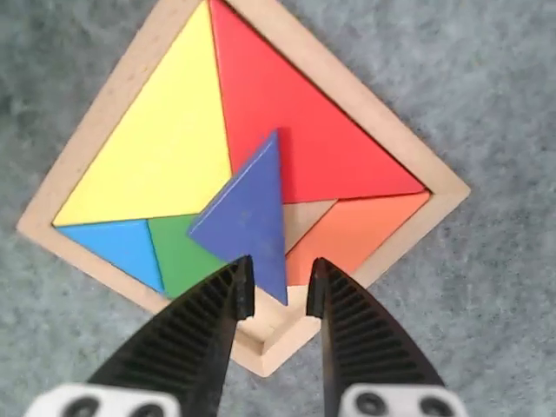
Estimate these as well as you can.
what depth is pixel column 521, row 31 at It's about 13.2 cm away.
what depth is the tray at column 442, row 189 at It's about 14.9 cm away.
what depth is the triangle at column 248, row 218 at It's about 14.7 cm away.
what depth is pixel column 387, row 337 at It's about 9.3 cm away.
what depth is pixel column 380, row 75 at It's about 13.6 cm away.
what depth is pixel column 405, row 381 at It's about 8.1 cm away.
